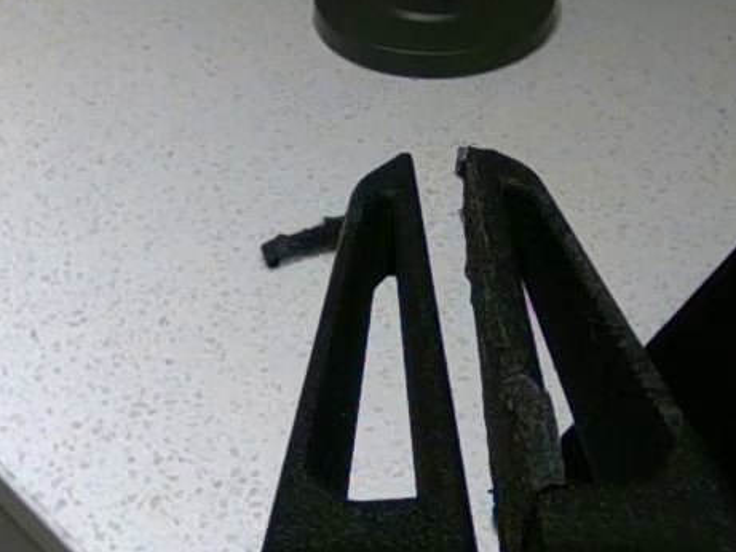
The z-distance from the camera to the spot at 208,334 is 43 cm.
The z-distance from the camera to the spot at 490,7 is 57 cm.
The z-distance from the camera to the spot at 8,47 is 59 cm.
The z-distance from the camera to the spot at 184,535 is 37 cm.
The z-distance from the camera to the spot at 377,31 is 56 cm.
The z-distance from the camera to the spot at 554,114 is 53 cm.
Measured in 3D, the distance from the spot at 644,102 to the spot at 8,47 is 36 cm.
